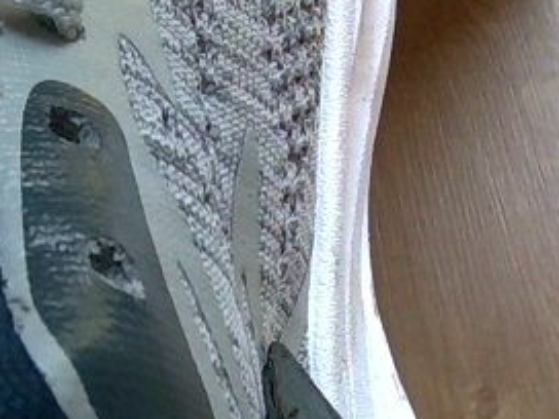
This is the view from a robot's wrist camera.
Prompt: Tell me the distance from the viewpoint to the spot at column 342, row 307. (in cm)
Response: It's 11.4 cm away.

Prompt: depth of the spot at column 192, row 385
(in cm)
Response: Looks like 7.1 cm.

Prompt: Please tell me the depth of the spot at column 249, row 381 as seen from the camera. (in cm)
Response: About 7.9 cm.

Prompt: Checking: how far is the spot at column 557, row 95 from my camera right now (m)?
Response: Estimated at 0.543 m.

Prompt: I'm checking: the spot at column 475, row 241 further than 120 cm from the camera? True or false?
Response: False.

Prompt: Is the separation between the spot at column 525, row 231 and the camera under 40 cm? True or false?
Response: False.

